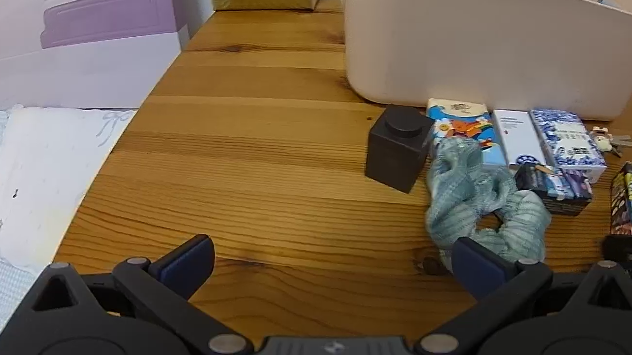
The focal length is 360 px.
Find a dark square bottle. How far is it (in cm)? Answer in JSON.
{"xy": [399, 149], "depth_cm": 20.5}
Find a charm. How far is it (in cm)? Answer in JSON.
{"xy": [607, 139], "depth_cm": 24.1}
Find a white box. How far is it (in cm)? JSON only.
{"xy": [520, 137], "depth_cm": 24.2}
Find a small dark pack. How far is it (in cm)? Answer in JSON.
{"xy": [554, 188], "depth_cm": 19.8}
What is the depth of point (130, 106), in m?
0.69
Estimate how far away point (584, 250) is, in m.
0.19
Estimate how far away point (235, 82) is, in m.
0.32
